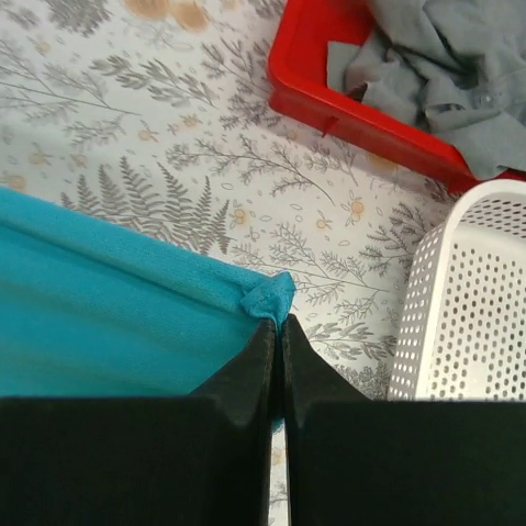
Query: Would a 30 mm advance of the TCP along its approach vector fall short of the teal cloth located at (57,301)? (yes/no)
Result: No
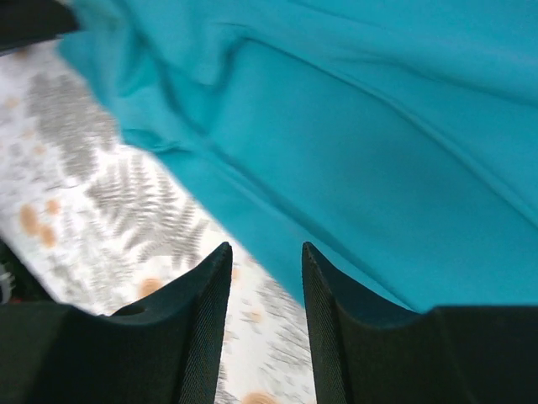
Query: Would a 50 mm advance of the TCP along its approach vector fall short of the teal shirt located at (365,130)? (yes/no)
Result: Yes
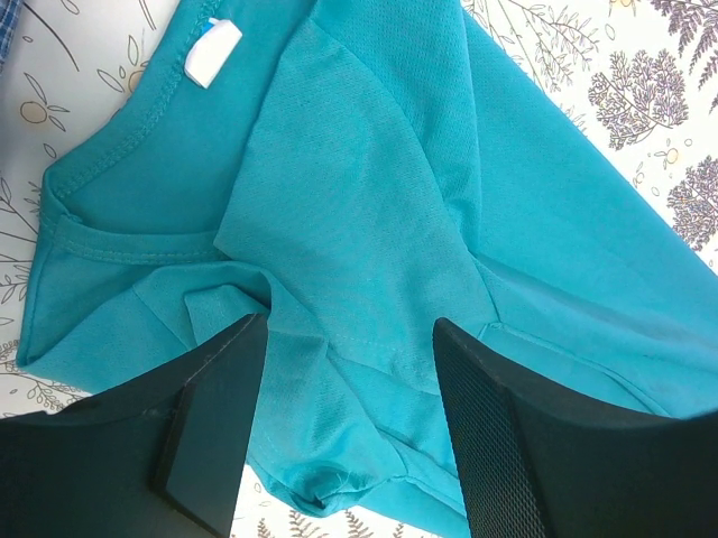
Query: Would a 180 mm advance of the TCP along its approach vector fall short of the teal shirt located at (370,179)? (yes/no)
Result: No
